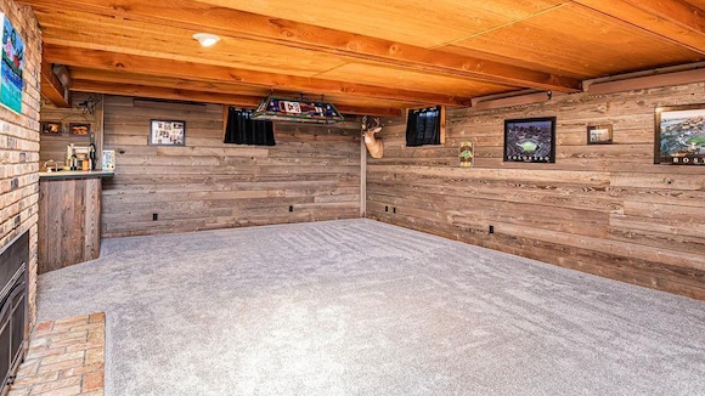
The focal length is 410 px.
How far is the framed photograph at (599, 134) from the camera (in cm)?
472.7
